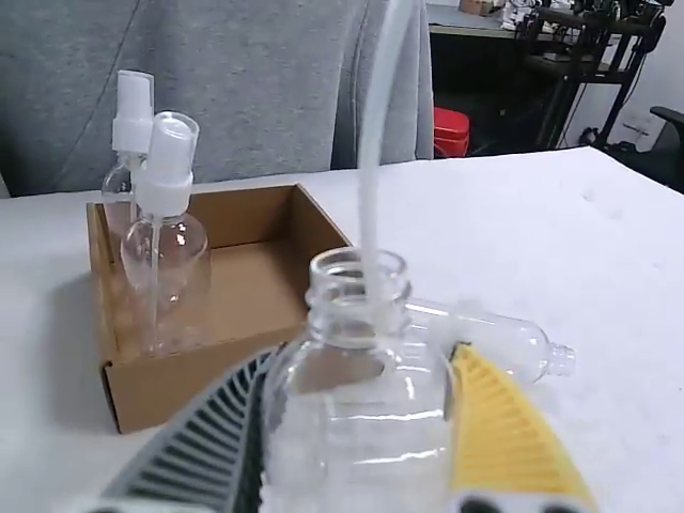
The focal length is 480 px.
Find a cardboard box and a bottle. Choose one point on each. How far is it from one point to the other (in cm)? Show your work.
Cardboard box: at (267, 232), depth ≈ 39.8 cm
Bottle: at (165, 246), depth ≈ 22.7 cm
Offset in the image plane ≈ 2.6 cm
Depth offset = 39.8 − 22.7 = 17.1 cm
Straight-line distance = √(offset in the image plane² + depth offset²) = √(2.6² + 17.1²) = 17.3 cm
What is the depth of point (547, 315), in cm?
37.0
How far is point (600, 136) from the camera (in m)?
2.080
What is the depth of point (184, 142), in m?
0.204
